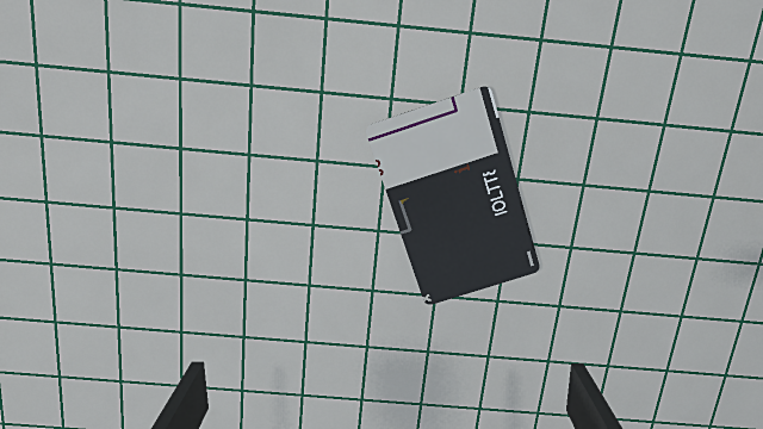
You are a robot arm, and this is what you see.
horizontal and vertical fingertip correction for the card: 29 mm right / 25 mm up.
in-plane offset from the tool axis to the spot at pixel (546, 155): 67 mm right / 42 mm up.
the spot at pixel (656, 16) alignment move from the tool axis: 106 mm right / 98 mm up.
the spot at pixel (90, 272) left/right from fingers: 132 mm left.
